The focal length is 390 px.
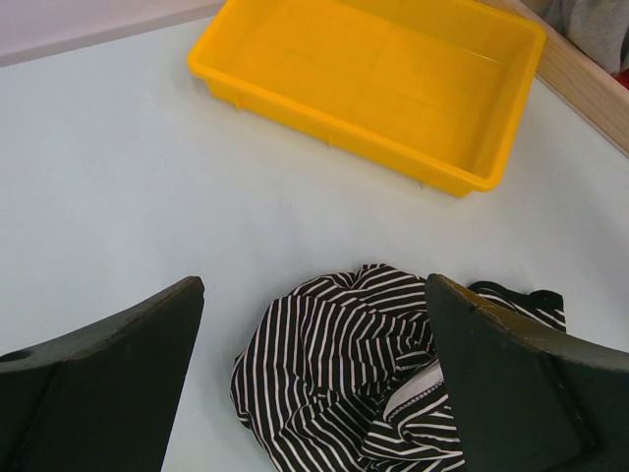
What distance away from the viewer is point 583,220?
45.7 centimetres

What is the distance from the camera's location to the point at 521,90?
0.445 metres

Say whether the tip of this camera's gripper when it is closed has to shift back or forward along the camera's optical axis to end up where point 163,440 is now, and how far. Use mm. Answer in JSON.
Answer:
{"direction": "back", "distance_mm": 38}

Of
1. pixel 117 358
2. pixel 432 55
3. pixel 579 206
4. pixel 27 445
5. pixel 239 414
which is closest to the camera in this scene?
pixel 27 445

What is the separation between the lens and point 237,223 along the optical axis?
437 millimetres

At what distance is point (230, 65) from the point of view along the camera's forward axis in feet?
1.631

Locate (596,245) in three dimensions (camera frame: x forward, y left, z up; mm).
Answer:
(448, -328, -7)

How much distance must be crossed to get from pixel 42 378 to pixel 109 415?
0.082ft

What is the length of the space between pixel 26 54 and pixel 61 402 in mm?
628

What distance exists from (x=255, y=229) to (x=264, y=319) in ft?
0.353

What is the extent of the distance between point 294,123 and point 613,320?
1.394ft

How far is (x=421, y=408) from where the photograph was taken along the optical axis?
0.856ft

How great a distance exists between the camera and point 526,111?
50.4 centimetres

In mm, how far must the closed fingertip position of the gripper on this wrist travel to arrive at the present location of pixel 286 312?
234

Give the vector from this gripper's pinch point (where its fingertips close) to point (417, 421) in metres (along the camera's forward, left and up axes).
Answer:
(0.108, -0.069, -0.105)

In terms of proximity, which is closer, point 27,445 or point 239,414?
point 27,445

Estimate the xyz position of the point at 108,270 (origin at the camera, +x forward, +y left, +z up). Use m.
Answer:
(0.413, 0.227, -0.034)

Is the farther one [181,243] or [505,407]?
[181,243]

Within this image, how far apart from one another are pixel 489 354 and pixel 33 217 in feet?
1.625

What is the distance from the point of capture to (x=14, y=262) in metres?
0.411

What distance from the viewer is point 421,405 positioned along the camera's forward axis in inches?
10.32

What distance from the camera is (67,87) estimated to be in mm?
487

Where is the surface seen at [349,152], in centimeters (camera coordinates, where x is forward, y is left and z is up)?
(47.3, -3.9, 10.6)

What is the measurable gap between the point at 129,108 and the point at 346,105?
275 millimetres

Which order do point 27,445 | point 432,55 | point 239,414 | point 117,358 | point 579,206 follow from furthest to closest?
point 432,55, point 579,206, point 239,414, point 117,358, point 27,445

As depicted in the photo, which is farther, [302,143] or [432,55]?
[432,55]

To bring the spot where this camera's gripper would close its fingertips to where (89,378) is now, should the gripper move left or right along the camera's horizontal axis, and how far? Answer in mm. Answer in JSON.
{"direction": "left", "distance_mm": 43}
